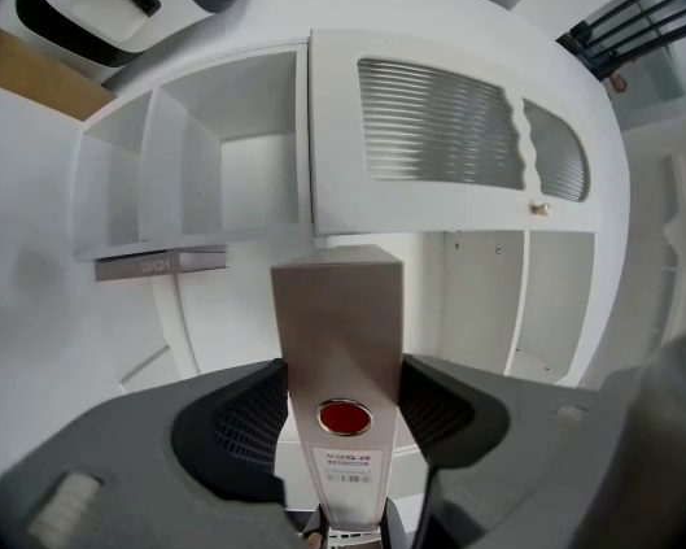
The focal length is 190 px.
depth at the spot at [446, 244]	46.7 centimeters
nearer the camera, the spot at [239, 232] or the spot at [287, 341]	the spot at [287, 341]
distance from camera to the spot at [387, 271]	7.8 centimeters
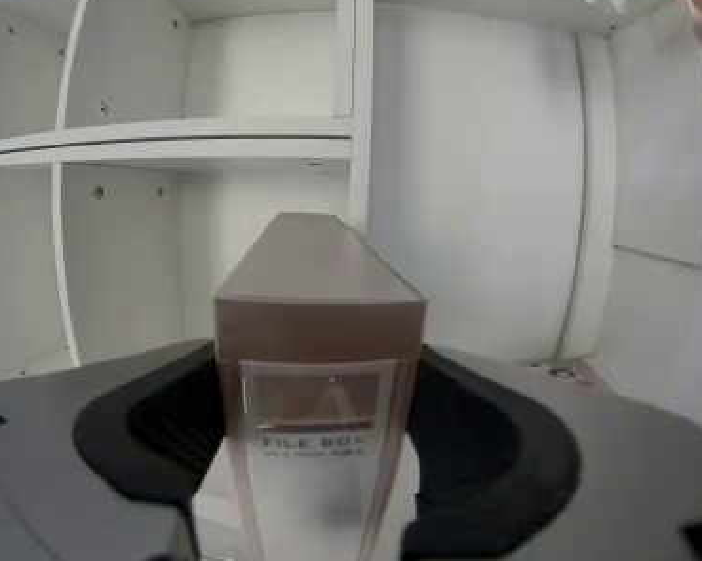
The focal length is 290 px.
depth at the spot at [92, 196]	25.7 centimeters
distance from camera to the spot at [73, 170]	22.0 centimeters
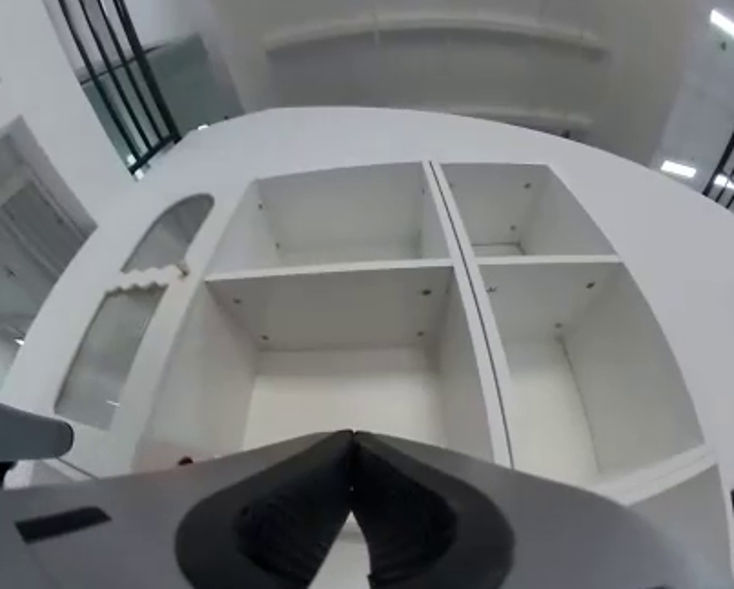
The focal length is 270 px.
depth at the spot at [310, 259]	74.9 centimeters
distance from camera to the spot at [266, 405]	51.9 centimeters
